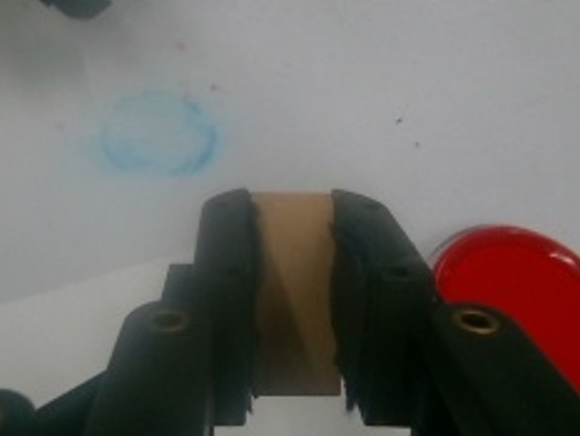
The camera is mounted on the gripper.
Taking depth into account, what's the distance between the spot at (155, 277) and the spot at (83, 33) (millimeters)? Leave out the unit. 130
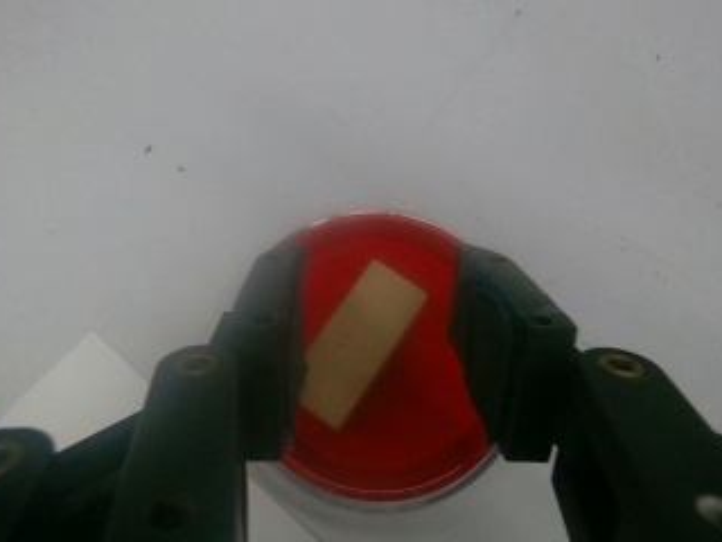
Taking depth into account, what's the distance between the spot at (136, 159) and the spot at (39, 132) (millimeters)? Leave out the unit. 38
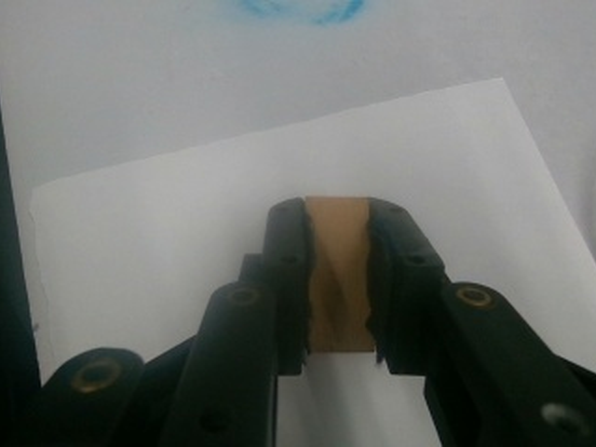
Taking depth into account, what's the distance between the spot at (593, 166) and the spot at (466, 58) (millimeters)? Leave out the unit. 53
